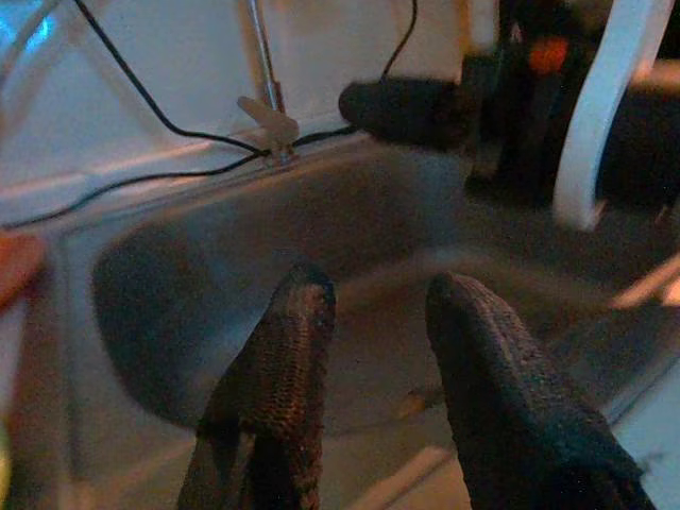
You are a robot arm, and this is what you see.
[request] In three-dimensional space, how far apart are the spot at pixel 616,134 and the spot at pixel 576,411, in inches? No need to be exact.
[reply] about 4 inches
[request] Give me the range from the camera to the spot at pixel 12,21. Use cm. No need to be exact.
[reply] about 38 centimeters
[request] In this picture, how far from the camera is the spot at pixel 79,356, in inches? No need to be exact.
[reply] about 8 inches
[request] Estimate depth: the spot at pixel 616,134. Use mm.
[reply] about 121 millimeters
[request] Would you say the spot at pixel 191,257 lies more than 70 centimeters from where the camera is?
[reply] no
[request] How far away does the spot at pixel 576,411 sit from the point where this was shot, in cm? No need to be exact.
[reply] about 6 centimeters
